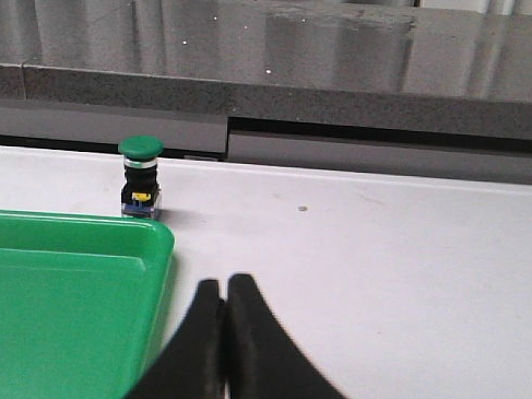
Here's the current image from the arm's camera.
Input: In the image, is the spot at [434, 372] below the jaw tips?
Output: Yes.
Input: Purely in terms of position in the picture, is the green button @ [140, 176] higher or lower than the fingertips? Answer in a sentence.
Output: In the picture, the green button @ [140, 176] appears higher than the fingertips.
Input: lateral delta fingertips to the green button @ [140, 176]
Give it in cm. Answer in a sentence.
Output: Lining my fingers up with the green button @ [140, 176] takes a sideways move of 7.2 centimeters to the left.
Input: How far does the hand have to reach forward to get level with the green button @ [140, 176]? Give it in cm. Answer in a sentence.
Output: The forward distance from the fingertips along the gripper's axis to the green button @ [140, 176] is 32.9 centimeters.
